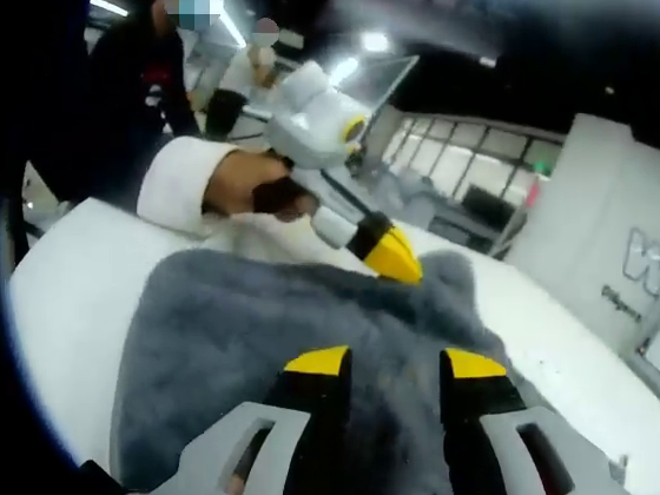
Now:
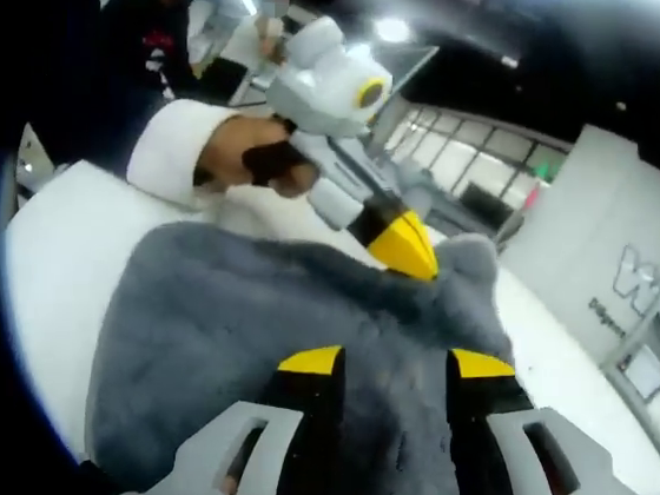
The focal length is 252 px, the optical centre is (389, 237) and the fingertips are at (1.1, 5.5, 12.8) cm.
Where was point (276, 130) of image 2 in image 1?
[277, 167]
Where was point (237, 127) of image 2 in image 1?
[240, 164]
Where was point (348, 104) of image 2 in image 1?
[336, 140]
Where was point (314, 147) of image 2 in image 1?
[311, 180]
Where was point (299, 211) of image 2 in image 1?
[301, 234]
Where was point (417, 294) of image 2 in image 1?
[410, 297]
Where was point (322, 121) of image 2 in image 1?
[315, 157]
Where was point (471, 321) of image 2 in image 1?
[458, 323]
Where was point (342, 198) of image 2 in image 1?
[339, 222]
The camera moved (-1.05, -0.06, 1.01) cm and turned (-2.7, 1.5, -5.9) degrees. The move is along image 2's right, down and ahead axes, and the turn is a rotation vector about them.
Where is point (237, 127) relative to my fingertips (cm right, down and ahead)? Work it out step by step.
Same point in image 1: (240, 164)
Lens distortion: too large to triangulate
Depth by eye ≈ 15.1 cm
Right of the camera ≈ -11.5 cm
Down from the camera ≈ -8.2 cm
From the fingertips = (right, down, depth) - fingertips = (-11.5, -8.2, 15.1) - (1.1, 5.5, 12.8) = (-12.6, -13.7, 2.3) cm
Between the fingers? no
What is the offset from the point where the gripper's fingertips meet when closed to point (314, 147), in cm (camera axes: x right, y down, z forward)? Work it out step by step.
Same point in image 1: (311, 180)
Lens distortion: too large to triangulate
Depth by eye ≈ 14.8 cm
Right of the camera ≈ -4.8 cm
Down from the camera ≈ -5.7 cm
From the fingertips = (right, down, depth) - fingertips = (-4.8, -5.7, 14.8) - (1.1, 5.5, 12.8) = (-5.9, -11.2, 2.0) cm
Between the fingers? no
